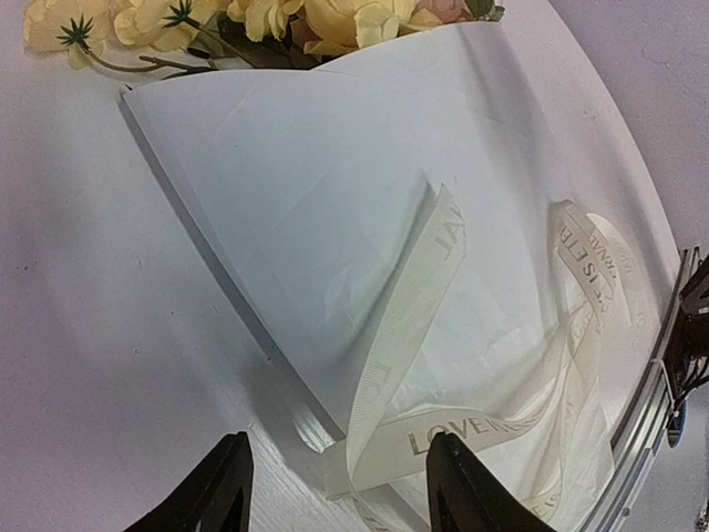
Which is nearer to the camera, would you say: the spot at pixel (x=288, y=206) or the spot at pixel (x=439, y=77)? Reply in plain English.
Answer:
Between the spot at pixel (x=288, y=206) and the spot at pixel (x=439, y=77), the one that comes first in depth is the spot at pixel (x=288, y=206).
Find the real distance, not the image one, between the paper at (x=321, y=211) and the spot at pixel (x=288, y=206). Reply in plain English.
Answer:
The distance of the paper at (x=321, y=211) from the spot at pixel (x=288, y=206) is about 0.5 in.
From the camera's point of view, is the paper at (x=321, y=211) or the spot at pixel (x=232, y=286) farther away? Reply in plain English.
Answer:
Depth comparison of the spot at pixel (x=232, y=286) and the paper at (x=321, y=211): the farther is the spot at pixel (x=232, y=286).
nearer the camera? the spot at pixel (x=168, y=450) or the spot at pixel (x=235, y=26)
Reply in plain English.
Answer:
Looking at the spot at pixel (x=168, y=450) and the spot at pixel (x=235, y=26), what sits nearer the lens is the spot at pixel (x=168, y=450).
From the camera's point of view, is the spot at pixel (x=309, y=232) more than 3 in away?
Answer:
Yes
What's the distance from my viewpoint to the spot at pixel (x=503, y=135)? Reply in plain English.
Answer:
The spot at pixel (x=503, y=135) is at a depth of 7.3 in.
